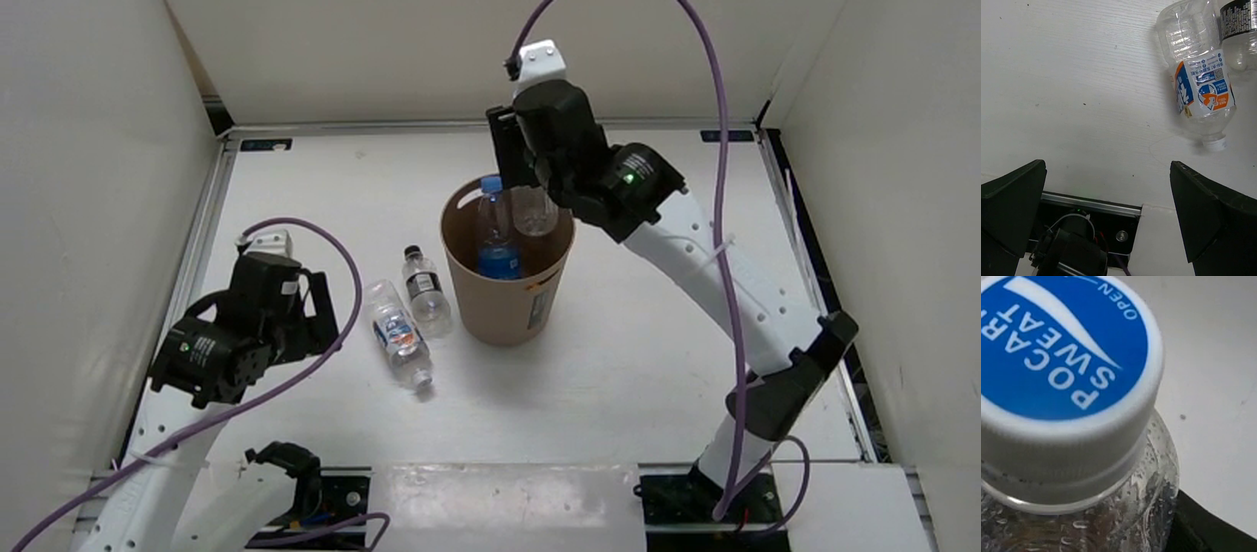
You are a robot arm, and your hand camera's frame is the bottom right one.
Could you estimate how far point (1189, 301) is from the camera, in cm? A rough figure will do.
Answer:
approximately 57 cm
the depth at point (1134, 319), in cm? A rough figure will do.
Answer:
approximately 8 cm
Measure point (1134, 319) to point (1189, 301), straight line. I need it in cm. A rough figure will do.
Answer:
approximately 51 cm
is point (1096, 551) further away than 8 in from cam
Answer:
no
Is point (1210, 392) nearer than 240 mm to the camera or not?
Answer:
no
